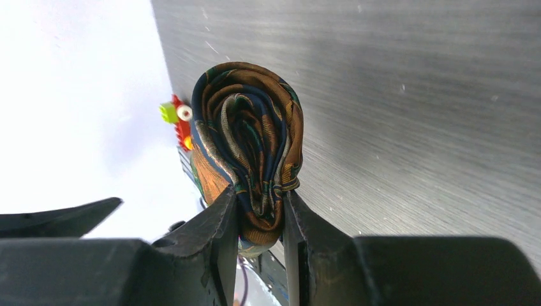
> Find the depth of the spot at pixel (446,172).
154 millimeters, roughly.
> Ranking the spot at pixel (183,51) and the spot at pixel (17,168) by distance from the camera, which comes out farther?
The spot at pixel (17,168), it's more distant.
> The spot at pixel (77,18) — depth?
513 millimeters, roughly.
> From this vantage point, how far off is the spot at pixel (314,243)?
Approximately 71 millimeters.
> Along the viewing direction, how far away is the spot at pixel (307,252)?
Looks like 62 millimeters.
